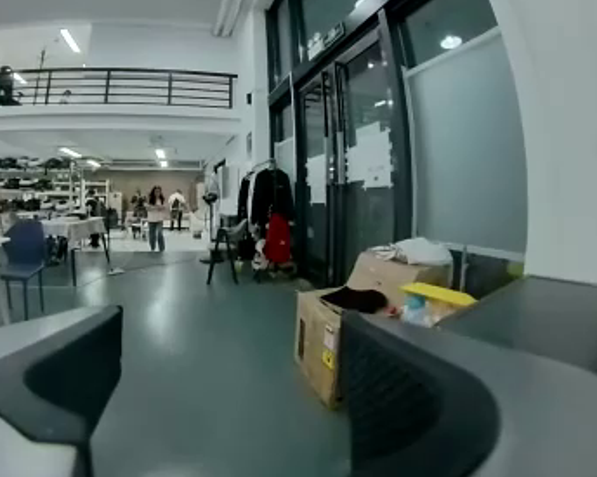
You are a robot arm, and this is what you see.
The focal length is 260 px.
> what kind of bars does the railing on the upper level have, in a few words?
dark horizontal rails with upright posts
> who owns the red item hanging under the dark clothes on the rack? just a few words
can't tell from the photo
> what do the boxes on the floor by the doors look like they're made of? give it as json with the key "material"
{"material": "cardboard"}
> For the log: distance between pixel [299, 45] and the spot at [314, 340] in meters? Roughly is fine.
3.7 m.
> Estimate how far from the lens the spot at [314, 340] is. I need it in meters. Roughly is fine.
1.5 m.
